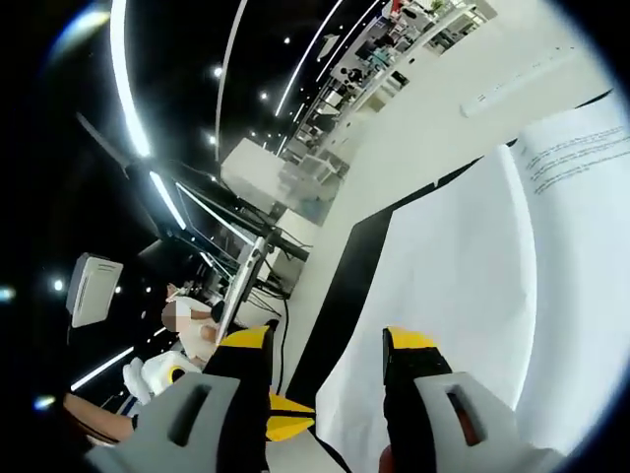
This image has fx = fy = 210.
Give me the depth of the surface at 282,190. (Unit: inches) Number only.
164.0
Can you tell how far the surface at 440,187 is from the camera in inches? Number only.
8.1
What is the distance between the camera and the surface at 308,140 in inches? Number only.
174.2
What's the distance to the surface at 466,107 from the camera position in inches? Number only.
8.4
